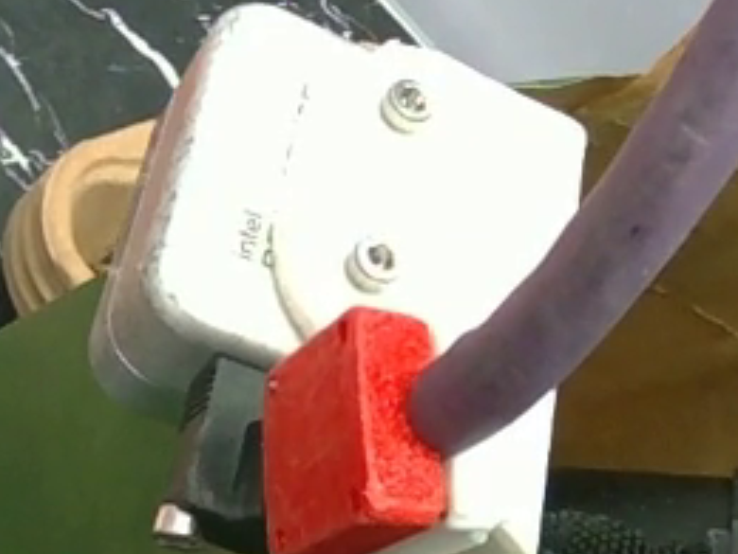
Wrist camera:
the spot at pixel 83,35 vs the spot at pixel 529,1 closest:
The spot at pixel 83,35
depth reading for the spot at pixel 648,180:
8.0 centimeters
est. distance the spot at pixel 645,271 to the spot at pixel 489,245:
4.5 centimeters
